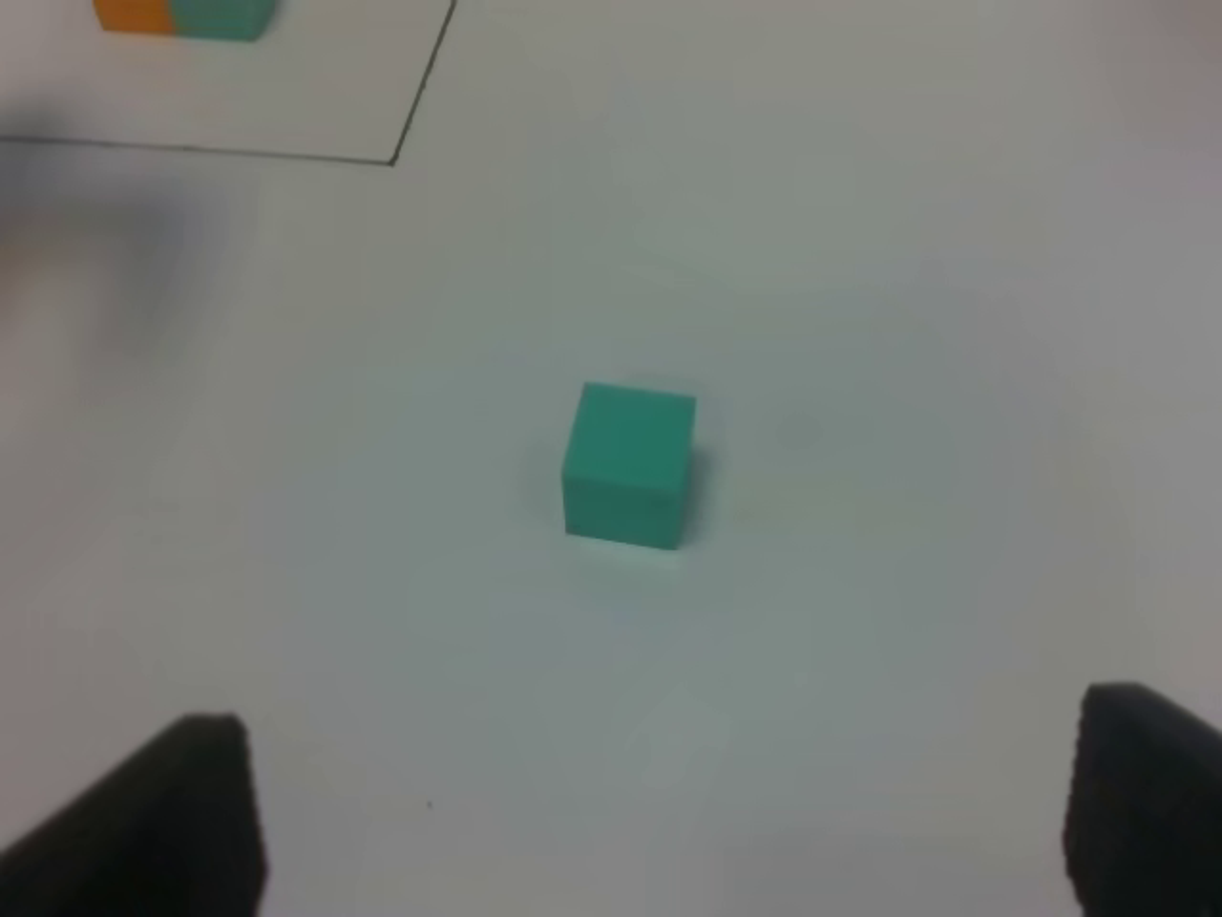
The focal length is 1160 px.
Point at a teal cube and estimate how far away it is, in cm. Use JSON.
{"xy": [631, 465], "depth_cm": 39.1}
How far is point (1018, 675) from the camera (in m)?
0.386
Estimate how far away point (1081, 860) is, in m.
0.118
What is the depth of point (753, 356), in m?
0.472
